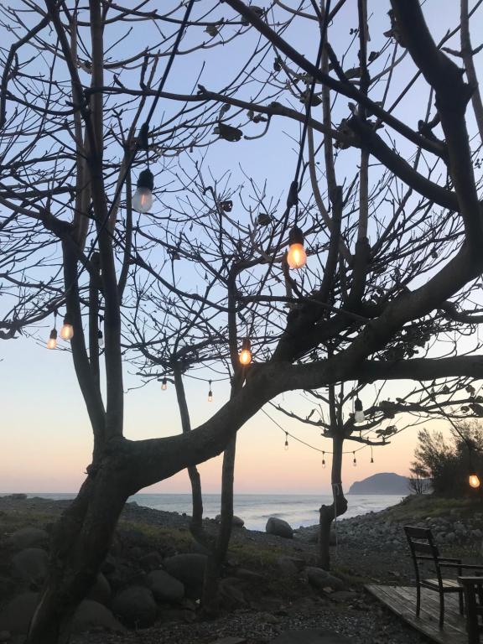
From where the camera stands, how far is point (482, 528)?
56.7 feet

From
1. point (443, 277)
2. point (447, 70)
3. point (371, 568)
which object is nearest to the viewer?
point (447, 70)

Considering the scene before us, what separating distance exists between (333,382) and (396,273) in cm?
228

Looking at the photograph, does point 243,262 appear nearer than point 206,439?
No

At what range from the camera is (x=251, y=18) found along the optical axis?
2.39m

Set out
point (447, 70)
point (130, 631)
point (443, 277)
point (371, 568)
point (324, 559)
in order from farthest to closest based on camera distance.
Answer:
point (371, 568) > point (324, 559) > point (130, 631) > point (443, 277) > point (447, 70)

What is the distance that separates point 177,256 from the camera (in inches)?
259

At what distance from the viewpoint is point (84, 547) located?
4258mm

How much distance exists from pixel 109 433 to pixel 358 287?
8.78 feet

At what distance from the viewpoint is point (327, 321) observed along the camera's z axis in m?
4.61

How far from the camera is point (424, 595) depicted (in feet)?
25.3

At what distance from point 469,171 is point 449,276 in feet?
3.08

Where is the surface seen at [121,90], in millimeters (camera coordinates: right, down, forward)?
(-742, -1430, 3104)

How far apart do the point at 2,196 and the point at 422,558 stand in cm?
640

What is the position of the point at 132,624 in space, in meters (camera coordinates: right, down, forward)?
(-1.47, 4.07, 6.78)

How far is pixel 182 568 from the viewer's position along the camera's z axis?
26.7 ft

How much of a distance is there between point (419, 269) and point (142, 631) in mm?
5710

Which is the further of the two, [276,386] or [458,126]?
[276,386]

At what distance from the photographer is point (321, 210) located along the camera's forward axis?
4.13 metres

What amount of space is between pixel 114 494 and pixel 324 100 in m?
3.77

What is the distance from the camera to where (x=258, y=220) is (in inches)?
252

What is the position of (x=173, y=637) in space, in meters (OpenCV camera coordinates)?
(-0.83, 3.85, 6.14)

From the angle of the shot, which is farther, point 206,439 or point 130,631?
point 130,631
